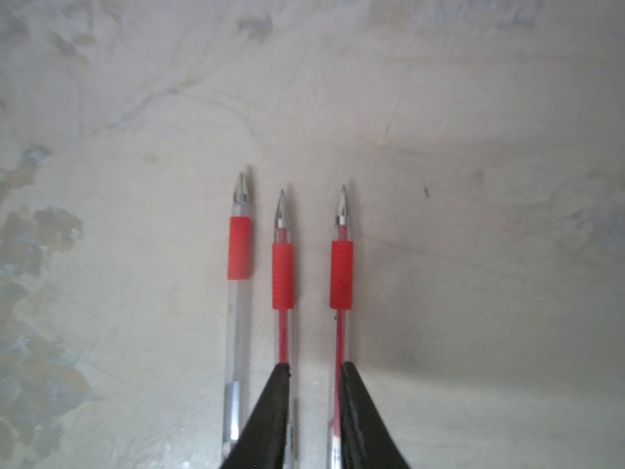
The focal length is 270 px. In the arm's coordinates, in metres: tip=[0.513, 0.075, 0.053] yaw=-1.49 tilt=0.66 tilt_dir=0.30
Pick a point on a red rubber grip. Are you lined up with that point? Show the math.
Red rubber grip: pixel (340, 290)
Spot straight below the gripper: (322, 357)
Offset right in the picture ≈ 0.009 m
Offset up in the picture ≈ 0.029 m
Picture right, in the arm's axes = (cos(yaw), sin(yaw)) = (cos(-1.49), sin(-1.49)) = (0.081, -0.997)
Picture up, in the arm's axes = (-sin(yaw), cos(yaw)) = (0.997, 0.081)
Move = offset right * picture right + offset up * picture up = 0.009 * (0.081, -0.997) + 0.029 * (0.997, 0.081) = (0.030, -0.007) m
Goal = tip + move = (0.513, 0.075) + (0.030, -0.007) = (0.543, 0.068) m
Length of the move = sqrt(0.030^2 + (-0.007)^2) = 0.031 m
Lined up (within 0.02 m)? 0.031 >= 0.02, so no
